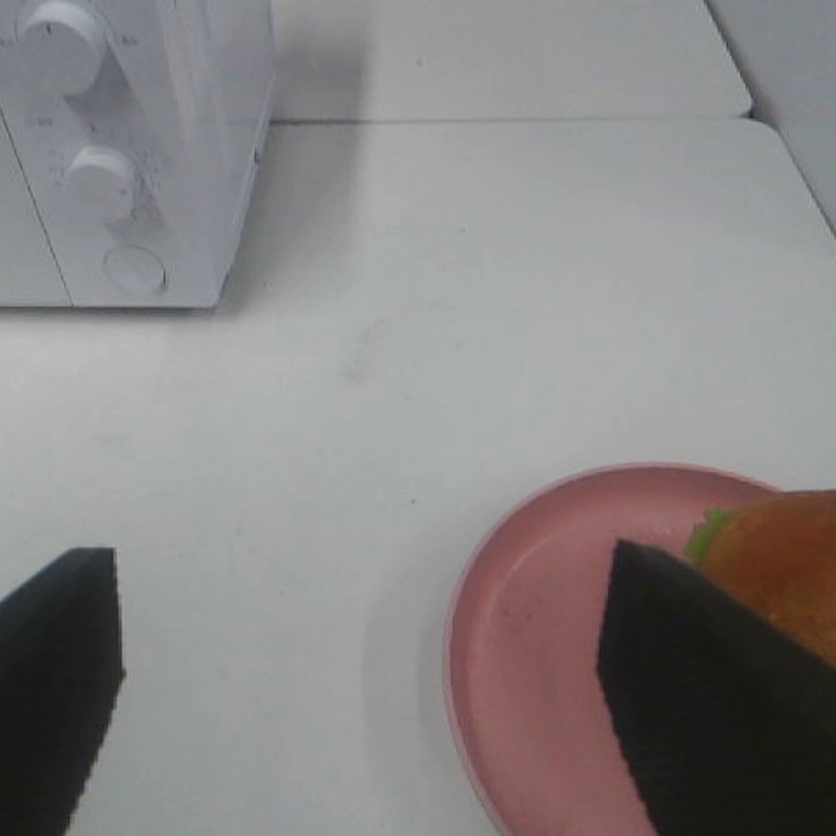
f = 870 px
Depth estimate for the burger at (829, 565), please. Measure in metres. approximately 0.311 metres
alignment move for the round pink plate at (542, 647)? Measure in metres. 0.087 metres to the right, 0.178 metres down
Whether the burger at (829, 565) is to the gripper's right. Yes or no? yes
What's the forward offset of the round pink plate at (542, 647) from the fingertips along the tool axis? Measure in metres. approximately 0.221 metres
